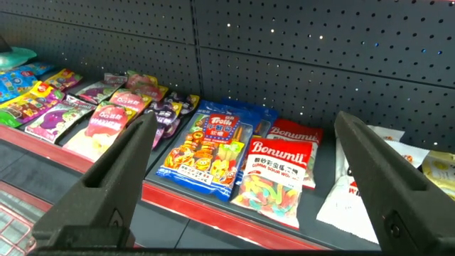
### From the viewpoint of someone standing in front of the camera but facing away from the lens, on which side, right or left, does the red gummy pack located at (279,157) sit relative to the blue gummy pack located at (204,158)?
right

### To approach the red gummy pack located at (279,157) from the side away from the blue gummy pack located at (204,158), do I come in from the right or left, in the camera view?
right

